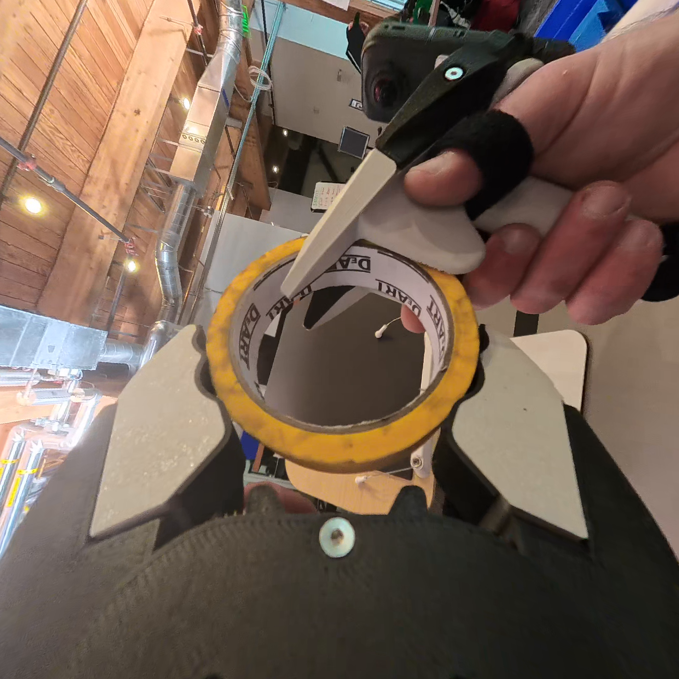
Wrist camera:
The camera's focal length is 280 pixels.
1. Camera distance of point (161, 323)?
2.80 m
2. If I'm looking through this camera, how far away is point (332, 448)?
0.08 m
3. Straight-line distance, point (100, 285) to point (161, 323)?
0.62 m
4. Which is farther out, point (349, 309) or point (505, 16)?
Point (505, 16)
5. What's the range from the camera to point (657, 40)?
0.09 m
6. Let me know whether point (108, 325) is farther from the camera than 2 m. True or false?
True
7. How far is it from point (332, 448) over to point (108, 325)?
3.31 m
